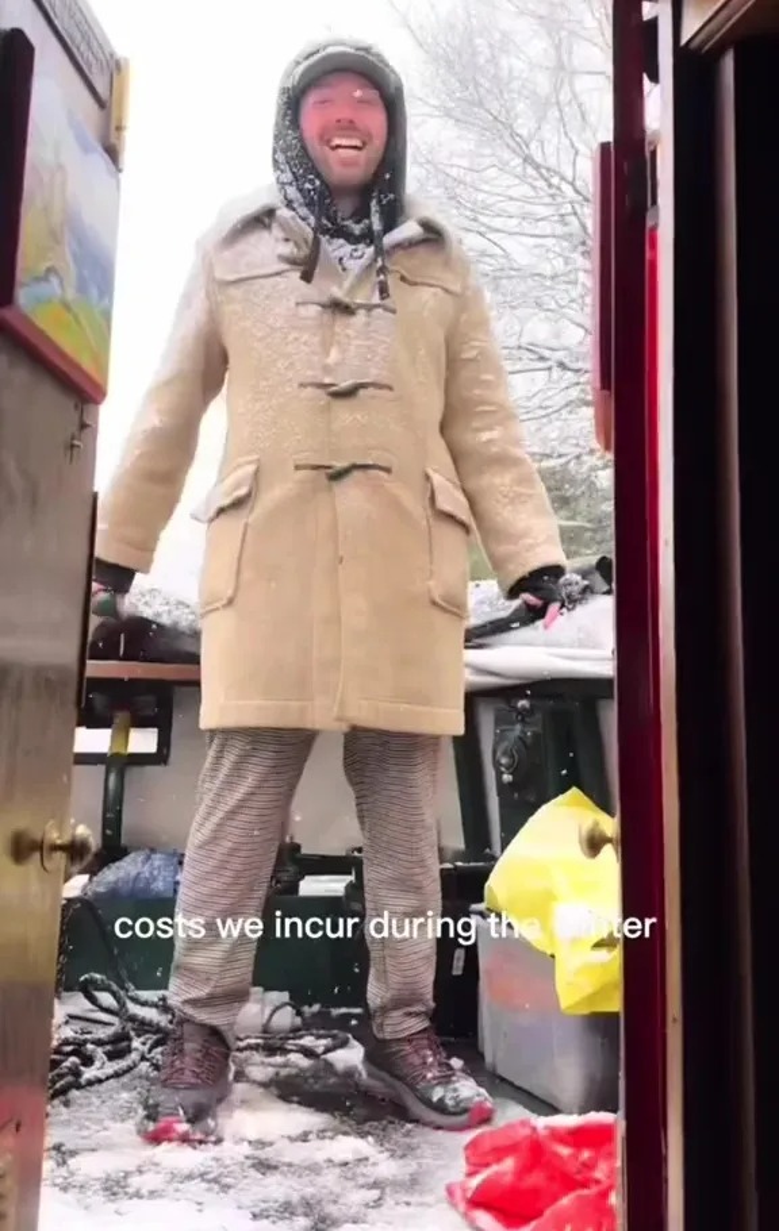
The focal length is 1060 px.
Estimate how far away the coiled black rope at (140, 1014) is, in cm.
122.2
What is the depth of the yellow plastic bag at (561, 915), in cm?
112.1
